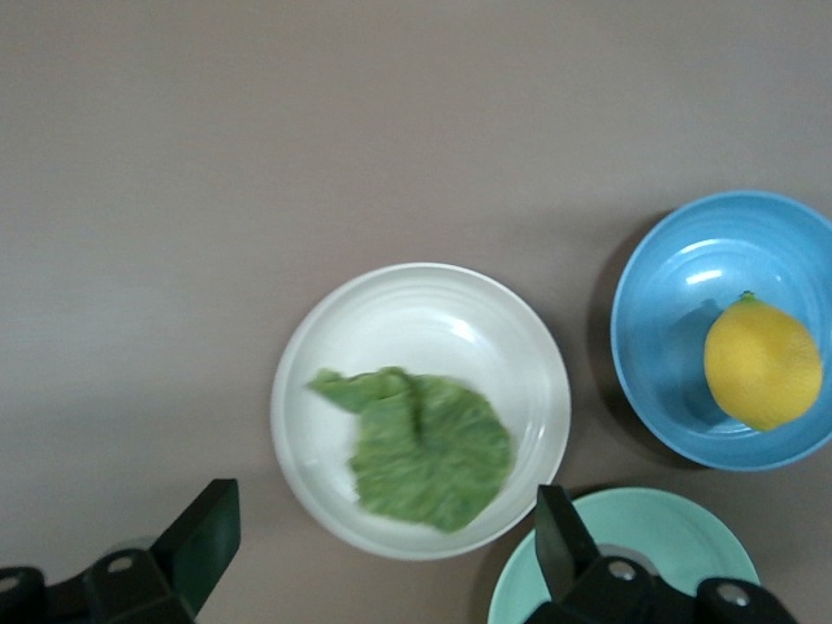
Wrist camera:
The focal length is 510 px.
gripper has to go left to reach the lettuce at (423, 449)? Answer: No.
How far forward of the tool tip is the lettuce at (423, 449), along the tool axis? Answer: 17.4 cm.
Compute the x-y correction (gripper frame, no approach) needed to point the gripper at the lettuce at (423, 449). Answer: 1.2 cm right; 4.2 cm down.
